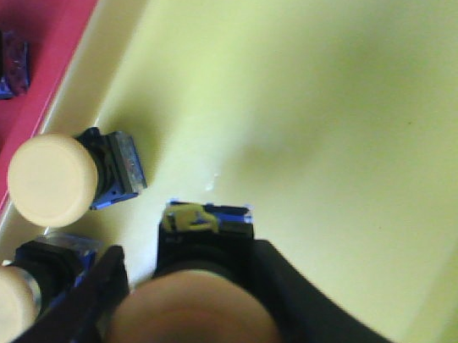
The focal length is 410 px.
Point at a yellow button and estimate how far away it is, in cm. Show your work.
Position in the image: (52, 171)
Edge pixels: (52, 134), (52, 226)
Size in pixels = 226 - 134 = 92 px
True size ≈ 3.7 cm
Distance = focal length × true size / size in pixels = 410 × 3.7 / 92 = 16.5 cm
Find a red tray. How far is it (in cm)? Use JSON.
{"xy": [45, 4], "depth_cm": 24.3}
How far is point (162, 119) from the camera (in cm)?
23.5
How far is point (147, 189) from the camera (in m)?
0.236
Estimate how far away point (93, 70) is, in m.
0.230
